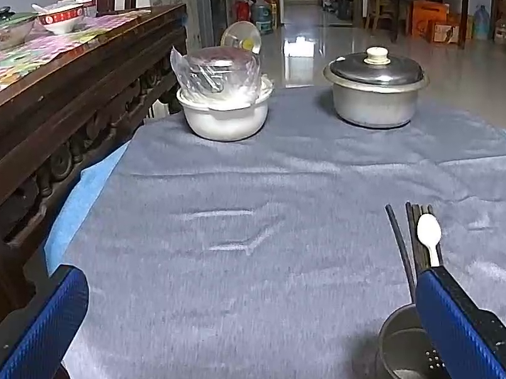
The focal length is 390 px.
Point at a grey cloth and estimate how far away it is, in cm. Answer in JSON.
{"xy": [244, 269], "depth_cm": 44.0}
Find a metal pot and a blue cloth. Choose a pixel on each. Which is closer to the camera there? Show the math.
Metal pot: pixel (376, 85), depth ~ 68.3 cm
Blue cloth: pixel (93, 176), depth ~ 61.5 cm
Compare the depths: 61.5 < 68.3
Answer: blue cloth
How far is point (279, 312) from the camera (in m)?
0.383
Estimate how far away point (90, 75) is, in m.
0.639
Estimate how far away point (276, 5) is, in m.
4.565
